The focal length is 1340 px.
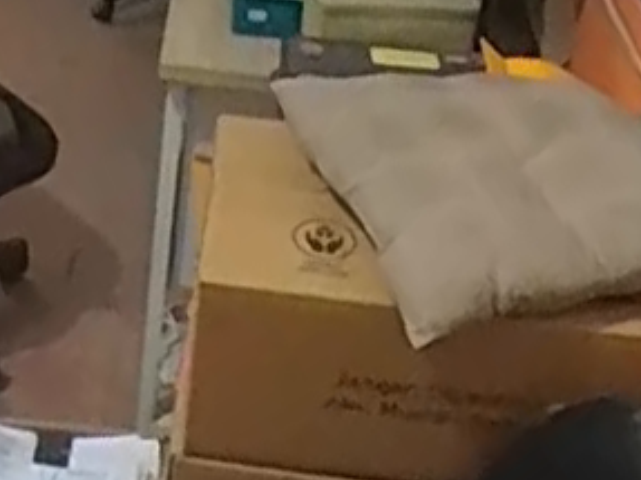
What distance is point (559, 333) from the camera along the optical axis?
1222 mm

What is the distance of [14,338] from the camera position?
234.2cm

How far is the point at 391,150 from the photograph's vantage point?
1.288m

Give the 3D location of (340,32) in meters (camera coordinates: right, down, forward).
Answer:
(0.026, -0.267, 1.728)

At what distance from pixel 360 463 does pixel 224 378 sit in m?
0.160

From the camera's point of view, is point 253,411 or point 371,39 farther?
point 371,39

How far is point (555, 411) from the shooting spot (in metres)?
1.220

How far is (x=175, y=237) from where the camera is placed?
6.736ft

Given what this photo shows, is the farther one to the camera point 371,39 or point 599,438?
point 371,39

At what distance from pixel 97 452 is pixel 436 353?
699mm

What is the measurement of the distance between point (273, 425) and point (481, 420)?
0.192 metres

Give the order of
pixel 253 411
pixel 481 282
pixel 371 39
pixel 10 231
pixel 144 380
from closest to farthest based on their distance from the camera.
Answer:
pixel 481 282
pixel 253 411
pixel 371 39
pixel 144 380
pixel 10 231

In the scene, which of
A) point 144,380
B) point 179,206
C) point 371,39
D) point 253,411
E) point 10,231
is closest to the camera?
point 253,411

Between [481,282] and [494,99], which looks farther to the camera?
[494,99]

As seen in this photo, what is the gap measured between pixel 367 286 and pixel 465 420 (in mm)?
158

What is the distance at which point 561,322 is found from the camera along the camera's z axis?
3.983 ft

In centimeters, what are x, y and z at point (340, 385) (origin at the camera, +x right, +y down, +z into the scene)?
(1.8, 13.4, 126.0)

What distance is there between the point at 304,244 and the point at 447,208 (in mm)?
135

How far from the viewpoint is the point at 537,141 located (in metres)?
1.310

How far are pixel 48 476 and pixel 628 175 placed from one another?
863mm

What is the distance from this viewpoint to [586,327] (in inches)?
47.99

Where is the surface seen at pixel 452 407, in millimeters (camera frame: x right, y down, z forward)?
(119, 153, 1264)

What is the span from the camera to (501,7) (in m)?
1.786
